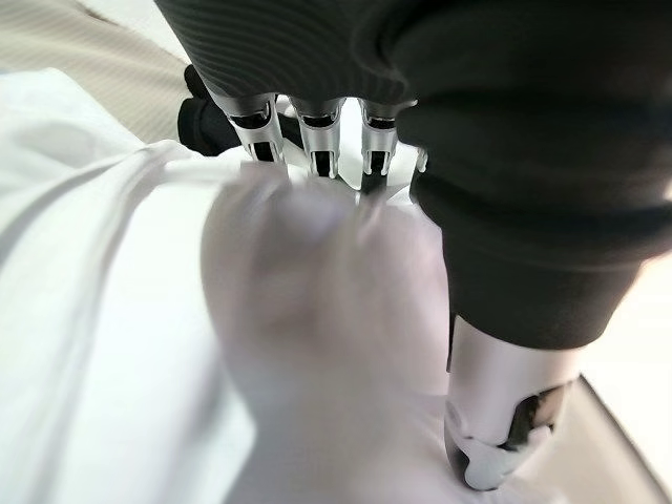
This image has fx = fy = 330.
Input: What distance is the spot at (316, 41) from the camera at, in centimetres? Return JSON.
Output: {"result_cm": 6.1}
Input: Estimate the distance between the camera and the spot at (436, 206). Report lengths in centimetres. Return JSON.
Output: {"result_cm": 6.2}
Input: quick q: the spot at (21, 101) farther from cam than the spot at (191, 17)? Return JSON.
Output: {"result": true}
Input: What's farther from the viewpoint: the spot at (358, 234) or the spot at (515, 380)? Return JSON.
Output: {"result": "spot at (358, 234)"}
